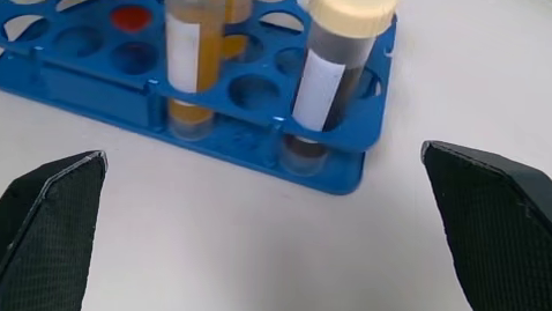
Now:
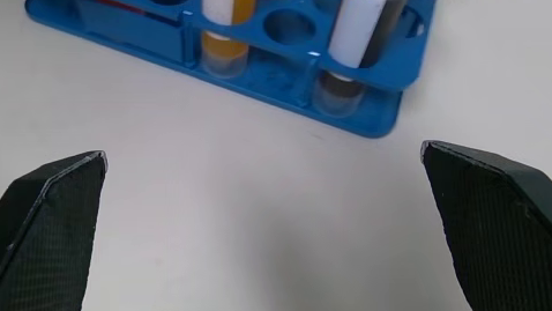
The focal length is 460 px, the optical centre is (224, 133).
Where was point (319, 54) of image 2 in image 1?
[283, 119]
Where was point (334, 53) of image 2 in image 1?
[298, 118]
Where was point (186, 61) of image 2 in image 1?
[153, 126]
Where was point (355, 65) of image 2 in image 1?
[318, 128]
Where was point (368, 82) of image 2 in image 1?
[332, 144]
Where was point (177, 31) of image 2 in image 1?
[143, 99]
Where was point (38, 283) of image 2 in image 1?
on the gripper
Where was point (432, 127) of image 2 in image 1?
[397, 180]
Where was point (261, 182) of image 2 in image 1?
[232, 247]
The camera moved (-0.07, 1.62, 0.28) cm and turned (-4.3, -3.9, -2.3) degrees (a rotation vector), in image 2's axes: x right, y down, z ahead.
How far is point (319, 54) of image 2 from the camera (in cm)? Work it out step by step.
Same point in image 1: (283, 119)
Lens distortion: small
With the camera's turn undone = (283, 119) rotated by (4.3, 3.9, 2.3) degrees = (317, 87)
Parallax in y = 87 - 54 = 33 px
Pixels from centre = 87 - 133 = -46 px
Depth = (focal length * move down - pixels from centre * move ahead) / parallax = (460 * 1.62 - (-46) * 0.28) / 33 = (745.2 - (-12.88)) / 33 = 758.08 / 33 = 23.0 cm
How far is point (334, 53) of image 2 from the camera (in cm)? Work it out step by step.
Same point in image 1: (298, 118)
Lens distortion: small
With the camera's turn undone = (298, 118) rotated by (4.3, 3.9, 2.3) degrees = (332, 87)
Parallax in y = 87 - 53 = 34 px
Pixels from centre = 87 - 133 = -46 px
Depth = (focal length * move down - pixels from centre * move ahead) / parallax = (460 * 1.62 - (-46) * 0.28) / 34 = (745.2 - (-12.88)) / 34 = 758.08 / 34 = 22.3 cm
